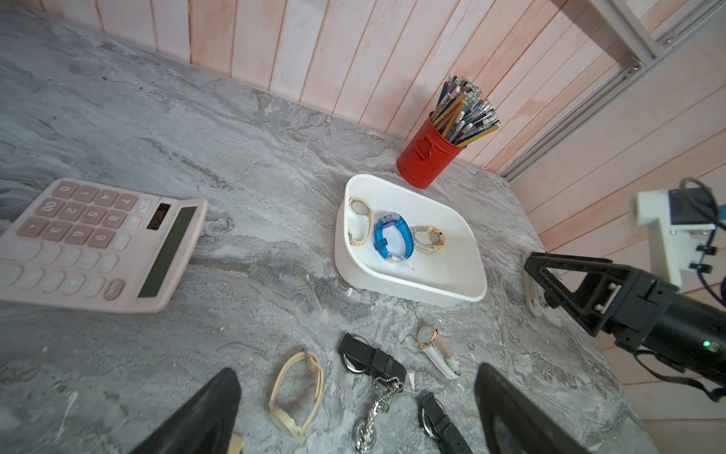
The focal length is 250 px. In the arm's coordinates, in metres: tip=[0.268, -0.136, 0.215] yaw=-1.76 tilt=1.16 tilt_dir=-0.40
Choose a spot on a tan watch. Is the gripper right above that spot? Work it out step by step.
Tan watch: pixel (306, 356)
Spot straight below the gripper: (265, 413)
Offset right in the picture ~ 0.033 m
Offset up in the picture ~ 0.048 m
Picture right, in the arm's axes = (cos(yaw), sin(yaw)) = (cos(-1.76), sin(-1.76)) = (-0.188, -0.982)
Picture up, in the arm's axes = (-sin(yaw), cos(yaw)) = (0.982, -0.188)
Move = offset right * picture right + offset up * picture up = 0.033 * (-0.188, -0.982) + 0.048 * (0.982, -0.188) = (0.041, -0.041) m
Target = tip + move = (0.268, -0.136) + (0.041, -0.041) = (0.309, -0.177) m
Length of the move = sqrt(0.041**2 + (-0.041)**2) = 0.058 m
Lined up (within 0.02 m)? 0.058 >= 0.02, so no
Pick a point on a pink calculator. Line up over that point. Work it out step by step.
Pink calculator: pixel (96, 248)
Spot straight below the gripper: (265, 413)
Offset right in the picture ~ -0.173 m
Offset up in the picture ~ 0.109 m
Picture right, in the arm's axes = (cos(yaw), sin(yaw)) = (cos(-1.76), sin(-1.76)) = (-0.188, -0.982)
Picture up, in the arm's axes = (-sin(yaw), cos(yaw)) = (0.982, -0.188)
Move = offset right * picture right + offset up * picture up = -0.173 * (-0.188, -0.982) + 0.109 * (0.982, -0.188) = (0.140, 0.149) m
Target = tip + move = (0.268, -0.136) + (0.140, 0.149) = (0.408, 0.013) m
Length of the move = sqrt(0.140**2 + 0.149**2) = 0.204 m
Lined up before the move (within 0.02 m)? 0.204 >= 0.02, so no
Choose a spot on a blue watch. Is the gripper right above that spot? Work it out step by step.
Blue watch: pixel (391, 220)
Spot straight below the gripper: (265, 413)
Offset right in the picture ~ 0.140 m
Offset up in the picture ~ 0.239 m
Picture right, in the arm's axes = (cos(yaw), sin(yaw)) = (cos(-1.76), sin(-1.76)) = (-0.188, -0.982)
Picture up, in the arm's axes = (-sin(yaw), cos(yaw)) = (0.982, -0.188)
Move = offset right * picture right + offset up * picture up = 0.140 * (-0.188, -0.982) + 0.239 * (0.982, -0.188) = (0.208, -0.182) m
Target = tip + move = (0.268, -0.136) + (0.208, -0.182) = (0.476, -0.318) m
Length of the move = sqrt(0.208**2 + (-0.182)**2) = 0.276 m
Lined up (within 0.02 m)? 0.276 >= 0.02, so no
